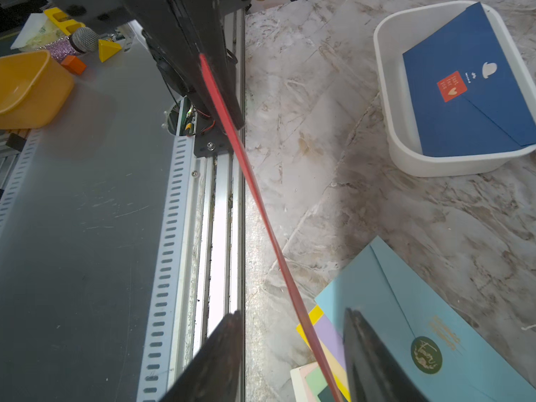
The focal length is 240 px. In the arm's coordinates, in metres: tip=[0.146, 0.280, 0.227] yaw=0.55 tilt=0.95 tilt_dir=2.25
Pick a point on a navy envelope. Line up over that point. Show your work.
Navy envelope: pixel (483, 121)
Spot straight below the gripper: (325, 320)
Error right in the image: about 0.202 m
Error up in the image: about 0.197 m
Image right, in the arm's axes = (cos(yaw), sin(yaw)) = (cos(0.55), sin(0.55)) = (0.853, 0.523)
Image up, in the arm's axes = (-sin(yaw), cos(yaw)) = (-0.523, 0.853)
Move = error right * image right + error up * image up = 0.202 * (0.853, 0.523) + 0.197 * (-0.523, 0.853) = (0.069, 0.274) m
Goal = tip + move = (0.146, 0.280) + (0.069, 0.274) = (0.215, 0.554) m
Length of the move = sqrt(0.069^2 + 0.274^2) = 0.283 m
Lined up to begin with (within 0.02 m)? 0.283 >= 0.02, so no
